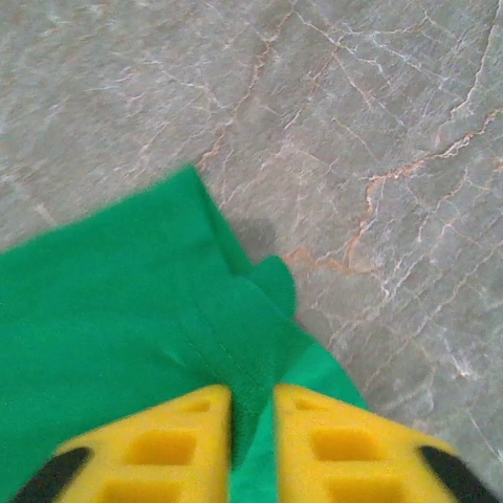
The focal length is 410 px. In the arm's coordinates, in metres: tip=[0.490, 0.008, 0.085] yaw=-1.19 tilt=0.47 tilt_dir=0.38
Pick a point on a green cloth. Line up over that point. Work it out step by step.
Green cloth: at (135, 306)
Spot straight below the gripper: (254, 350)
Error right in the image ≈ -0.043 m
Error up in the image ≈ 0.015 m
Image right, in the arm's axes = (cos(yaw), sin(yaw)) = (cos(-1.19), sin(-1.19)) = (0.372, -0.928)
Image up, in the arm's axes = (-sin(yaw), cos(yaw)) = (0.928, 0.372)
Move = error right * image right + error up * image up = -0.043 * (0.372, -0.928) + 0.015 * (0.928, 0.372) = (-0.002, 0.045) m
New position = tip + move = (0.490, 0.008) + (-0.002, 0.045) = (0.488, 0.053) m
Distance to move = sqrt((-0.002)^2 + 0.045^2) = 0.045 m
Already lined up (within 0.02 m)? 0.045 >= 0.02, so no
